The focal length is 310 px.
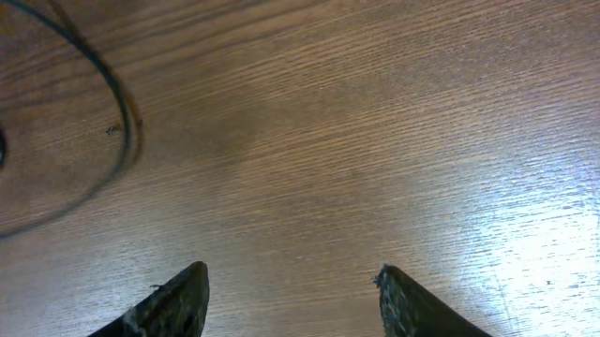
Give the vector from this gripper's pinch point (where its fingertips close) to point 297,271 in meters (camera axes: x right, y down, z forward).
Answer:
(0.000, 0.034, 0.107)

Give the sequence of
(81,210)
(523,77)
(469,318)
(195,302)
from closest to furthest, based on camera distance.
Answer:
(195,302) → (523,77) → (469,318) → (81,210)

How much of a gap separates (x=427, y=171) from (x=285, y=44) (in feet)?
0.370

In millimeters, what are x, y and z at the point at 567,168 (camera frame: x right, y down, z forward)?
(150, 0, 167)

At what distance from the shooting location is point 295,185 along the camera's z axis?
19.3 centimetres

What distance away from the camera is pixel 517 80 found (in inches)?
6.46

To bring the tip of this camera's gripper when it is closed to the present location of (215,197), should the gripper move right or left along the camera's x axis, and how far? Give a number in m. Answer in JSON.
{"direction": "left", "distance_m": 0.054}

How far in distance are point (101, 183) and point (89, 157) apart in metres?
0.020

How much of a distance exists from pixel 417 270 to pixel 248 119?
141 mm

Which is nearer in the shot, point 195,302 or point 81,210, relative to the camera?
point 195,302

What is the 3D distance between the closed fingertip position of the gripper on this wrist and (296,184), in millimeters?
100

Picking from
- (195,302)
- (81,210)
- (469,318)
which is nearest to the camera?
(195,302)

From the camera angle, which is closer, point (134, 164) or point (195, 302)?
point (195, 302)

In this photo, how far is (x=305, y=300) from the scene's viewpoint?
0.204m

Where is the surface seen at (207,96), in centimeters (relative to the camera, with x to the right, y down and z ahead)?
(-5.7, -4.5, 19.2)

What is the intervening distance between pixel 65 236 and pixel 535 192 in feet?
1.039

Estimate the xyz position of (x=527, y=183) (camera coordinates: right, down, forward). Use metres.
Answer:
(0.131, 0.009, 0.172)

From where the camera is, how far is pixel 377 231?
0.189 m

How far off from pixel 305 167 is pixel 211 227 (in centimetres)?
7.7

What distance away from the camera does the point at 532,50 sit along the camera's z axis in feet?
0.527

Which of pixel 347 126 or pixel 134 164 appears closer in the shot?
pixel 347 126

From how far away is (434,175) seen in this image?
179 mm

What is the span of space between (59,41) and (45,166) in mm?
88

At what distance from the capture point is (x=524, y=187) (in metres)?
0.172

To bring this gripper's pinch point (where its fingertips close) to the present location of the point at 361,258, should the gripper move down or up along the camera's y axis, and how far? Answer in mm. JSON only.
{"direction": "down", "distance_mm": 23}

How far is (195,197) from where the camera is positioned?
204 millimetres

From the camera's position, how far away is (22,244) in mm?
233
